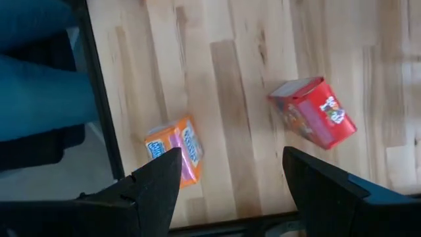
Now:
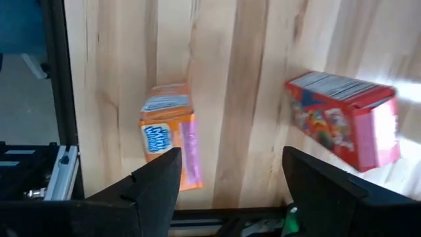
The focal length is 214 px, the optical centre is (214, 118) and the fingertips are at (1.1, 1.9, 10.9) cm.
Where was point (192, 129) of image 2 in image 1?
[177, 139]
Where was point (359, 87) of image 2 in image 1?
[303, 83]
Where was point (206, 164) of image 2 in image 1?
[221, 178]
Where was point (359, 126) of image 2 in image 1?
[304, 112]
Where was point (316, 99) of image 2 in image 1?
[282, 101]
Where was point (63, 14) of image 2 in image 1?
[104, 89]
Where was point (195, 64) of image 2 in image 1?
[192, 101]
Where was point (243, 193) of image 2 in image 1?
[263, 199]
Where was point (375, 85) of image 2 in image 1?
[313, 78]
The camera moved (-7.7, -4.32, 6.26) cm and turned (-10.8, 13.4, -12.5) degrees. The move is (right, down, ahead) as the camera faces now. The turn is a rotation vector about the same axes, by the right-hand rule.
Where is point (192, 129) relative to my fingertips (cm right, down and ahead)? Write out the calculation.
Match in image 1: (177, 139)
Lens distortion: small
With the camera's turn undone = (177, 139) rotated by (10.8, -13.4, 12.5) degrees = (123, 84)
Parallax in x = 123 - 192 = -69 px
Pixels from centre = 123 - 214 = -91 px
Depth = (focal length · move right - pixels from centre · move ahead) / parallax = (214 · (-7.7) - (-91) · 6.26) / (-69) = (-1647.8 - (-569.66)) / (-69) = -1078.14 / (-69) = 15.6 cm
Right of the camera = (x - centre x) · depth / focal length = (192 - 214) · 15.6 / 214 = -1.6 cm
Down from the camera = (y - centre y) · depth / focal length = (129 - 118) · 15.6 / 214 = 0.8 cm
Offset = (right, down, depth) - fingertips = (-1.6, 0.8, 15.6) - (1.1, 1.9, 10.9) = (-2.7, -1.1, 4.7) cm
Between the fingers? no
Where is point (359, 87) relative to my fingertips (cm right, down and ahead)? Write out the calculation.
Match in image 1: (303, 83)
Lens distortion: small
With the camera's turn undone = (303, 83) rotated by (10.8, -13.4, 12.5) degrees = (261, 59)
Parallax in x = 261 - 359 = -98 px
Pixels from centre = 261 - 214 = 47 px
Depth = (focal length · move right - pixels from centre · move ahead) / parallax = (214 · (-7.7) - 47 · 6.26) / (-98) = (-1647.8 - 294.22) / (-98) = -1942.02 / (-98) = 19.8 cm
Right of the camera ≈ 13.6 cm
Down from the camera ≈ -3.0 cm
Offset = (right, down, depth) - fingertips = (13.6, -3.0, 19.8) - (1.1, 1.9, 10.9) = (12.5, -4.9, 8.9) cm
Between the fingers? no
